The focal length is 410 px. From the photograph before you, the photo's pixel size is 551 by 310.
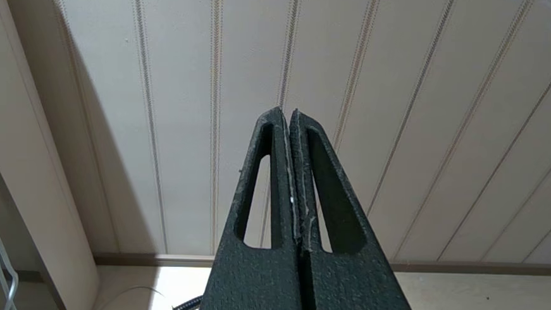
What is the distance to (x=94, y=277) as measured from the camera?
3.400 ft

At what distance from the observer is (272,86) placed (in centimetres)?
70.8

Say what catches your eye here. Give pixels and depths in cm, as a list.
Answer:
- panelled wall [414, 68]: 67.0 cm

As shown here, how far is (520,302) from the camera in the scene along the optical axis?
38.45 inches

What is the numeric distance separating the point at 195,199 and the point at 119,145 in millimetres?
210

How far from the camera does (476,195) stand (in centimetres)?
86.1

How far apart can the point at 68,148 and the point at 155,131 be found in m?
0.208

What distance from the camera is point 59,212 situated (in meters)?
0.802

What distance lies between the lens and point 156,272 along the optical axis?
109.1cm

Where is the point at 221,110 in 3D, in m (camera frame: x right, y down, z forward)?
(-0.102, -0.083, 0.749)

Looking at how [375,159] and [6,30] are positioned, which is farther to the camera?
[375,159]

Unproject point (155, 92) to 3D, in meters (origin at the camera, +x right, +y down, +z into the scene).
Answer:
(-0.218, -0.113, 0.727)

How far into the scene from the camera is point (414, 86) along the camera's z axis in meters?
0.692

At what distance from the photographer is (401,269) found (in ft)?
3.410

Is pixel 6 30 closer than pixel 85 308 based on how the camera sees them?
Yes

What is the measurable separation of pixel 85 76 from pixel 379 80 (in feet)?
1.679

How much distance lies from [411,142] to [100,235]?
793 mm

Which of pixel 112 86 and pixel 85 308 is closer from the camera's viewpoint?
pixel 112 86
